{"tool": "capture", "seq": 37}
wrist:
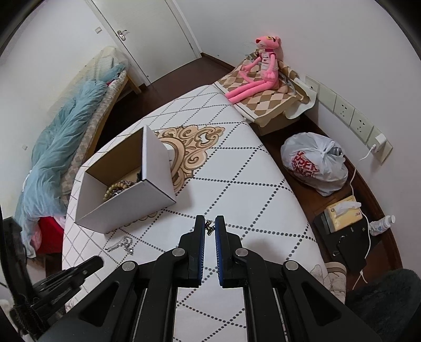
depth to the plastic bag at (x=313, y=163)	44 cm.
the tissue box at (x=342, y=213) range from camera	40 cm.
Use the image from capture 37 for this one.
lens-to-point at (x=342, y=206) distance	40 cm.
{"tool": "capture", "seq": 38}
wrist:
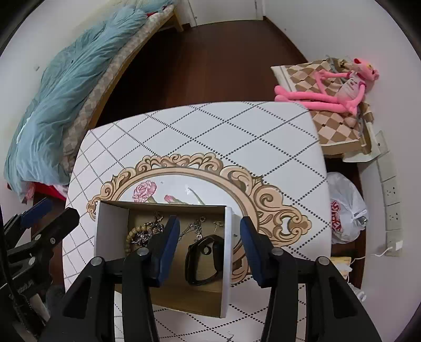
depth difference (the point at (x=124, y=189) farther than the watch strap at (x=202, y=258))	6 cm.
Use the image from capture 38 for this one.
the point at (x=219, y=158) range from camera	25 cm.
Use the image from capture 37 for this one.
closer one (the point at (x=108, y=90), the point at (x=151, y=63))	The point at (x=108, y=90).
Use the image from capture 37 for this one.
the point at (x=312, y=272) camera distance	12 cm.
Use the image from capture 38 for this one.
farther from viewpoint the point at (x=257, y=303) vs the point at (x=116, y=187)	The point at (x=116, y=187).
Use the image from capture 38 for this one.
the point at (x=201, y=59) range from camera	106 cm.
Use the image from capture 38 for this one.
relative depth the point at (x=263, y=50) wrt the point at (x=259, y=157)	74 cm.
